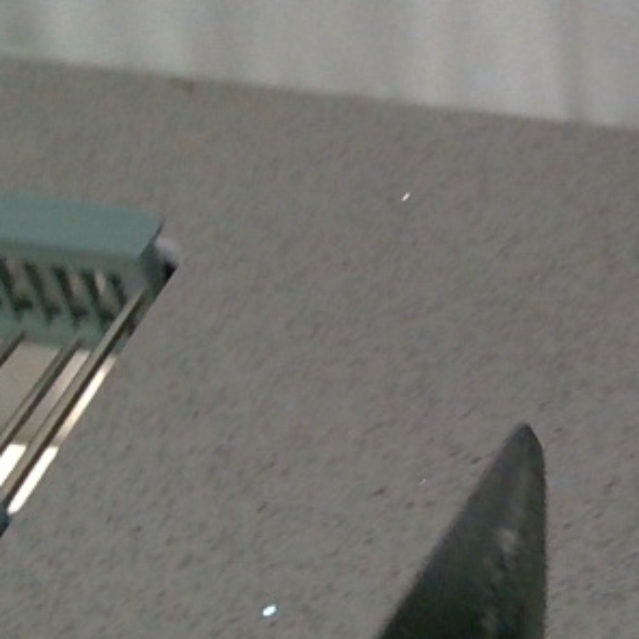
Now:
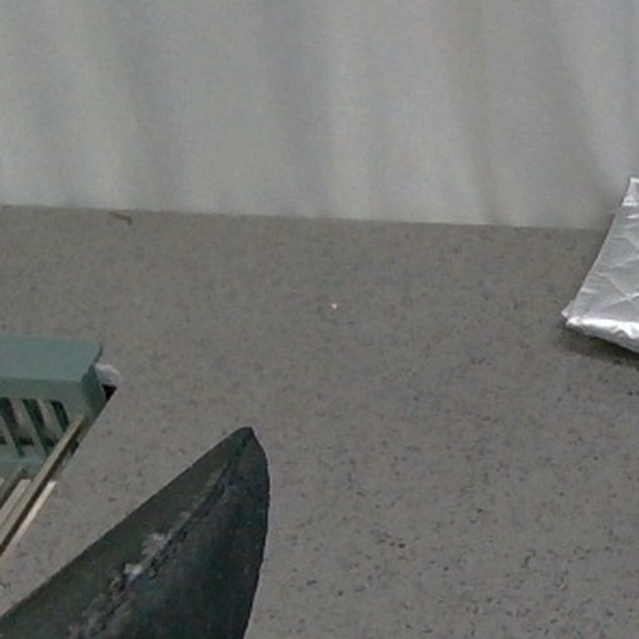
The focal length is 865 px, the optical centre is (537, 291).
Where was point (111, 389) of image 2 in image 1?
[171, 268]
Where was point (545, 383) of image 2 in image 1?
[629, 298]
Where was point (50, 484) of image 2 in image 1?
[109, 361]
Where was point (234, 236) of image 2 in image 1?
[301, 114]
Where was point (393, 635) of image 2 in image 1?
hidden
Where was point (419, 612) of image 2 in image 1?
hidden
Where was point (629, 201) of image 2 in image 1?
out of view
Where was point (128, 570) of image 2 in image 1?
on the gripper
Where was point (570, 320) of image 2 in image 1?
out of view
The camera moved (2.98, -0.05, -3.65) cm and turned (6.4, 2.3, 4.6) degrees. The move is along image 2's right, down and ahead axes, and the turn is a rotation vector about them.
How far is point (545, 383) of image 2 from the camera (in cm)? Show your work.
In image 1: (629, 298)
Lens distortion: small
With the camera's turn undone = (629, 298) rotated by (-6.4, -2.3, -4.6) degrees = (599, 389)
Parallax in x = 599 - 545 = 54 px
Pixels from centre = 599 - 537 = 62 px
Depth = (focal length * move right - pixels from centre * move ahead) / parallax = (865 * 2.98 - 62 * (-3.65)) / 54 = (2577.7 - (-226.3)) / 54 = 2804 / 54 = 51.9 cm
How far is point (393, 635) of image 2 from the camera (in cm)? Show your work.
In image 1: hidden, so can't triangulate
Depth ~ 36.7 cm
